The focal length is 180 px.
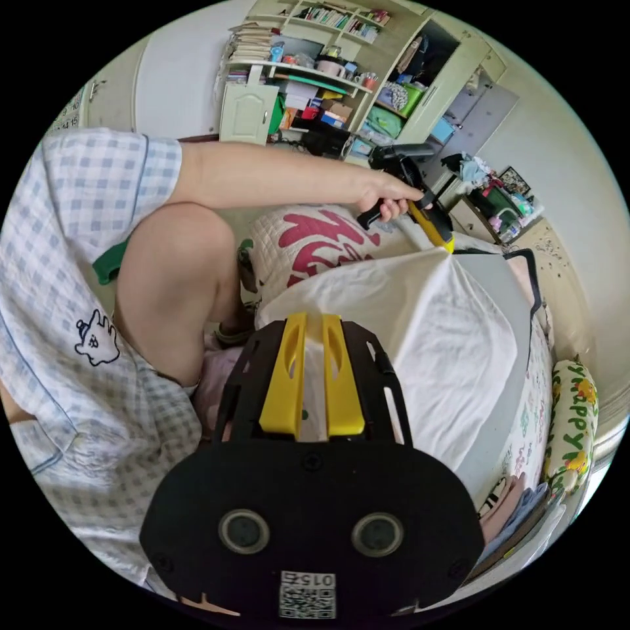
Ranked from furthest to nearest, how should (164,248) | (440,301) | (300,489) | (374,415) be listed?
(440,301) → (164,248) → (374,415) → (300,489)

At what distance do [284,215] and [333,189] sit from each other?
8.6cm

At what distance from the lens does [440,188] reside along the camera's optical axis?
1389 millimetres

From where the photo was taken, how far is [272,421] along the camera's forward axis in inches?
2.38

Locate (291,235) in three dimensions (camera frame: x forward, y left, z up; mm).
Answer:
(235, 33, 118)

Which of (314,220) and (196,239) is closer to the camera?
(196,239)

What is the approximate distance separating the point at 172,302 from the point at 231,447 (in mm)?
216

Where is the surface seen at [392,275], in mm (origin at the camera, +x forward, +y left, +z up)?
(228, -102, 61)

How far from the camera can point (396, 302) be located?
0.680 feet

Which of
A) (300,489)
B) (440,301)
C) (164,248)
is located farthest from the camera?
(440,301)

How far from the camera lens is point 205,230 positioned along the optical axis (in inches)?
7.16

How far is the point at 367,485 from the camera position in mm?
38

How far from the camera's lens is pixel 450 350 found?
196 millimetres

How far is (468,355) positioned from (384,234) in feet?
0.825

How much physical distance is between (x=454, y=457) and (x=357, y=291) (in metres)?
0.269

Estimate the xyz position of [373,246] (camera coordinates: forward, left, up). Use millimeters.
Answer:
(276, -92, 122)

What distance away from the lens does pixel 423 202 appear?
23.1cm

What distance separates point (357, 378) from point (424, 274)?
21.8 centimetres

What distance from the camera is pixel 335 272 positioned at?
0.212 metres

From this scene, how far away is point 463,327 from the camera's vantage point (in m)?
0.204

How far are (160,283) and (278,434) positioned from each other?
0.210 meters

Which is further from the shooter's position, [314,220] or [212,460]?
[314,220]
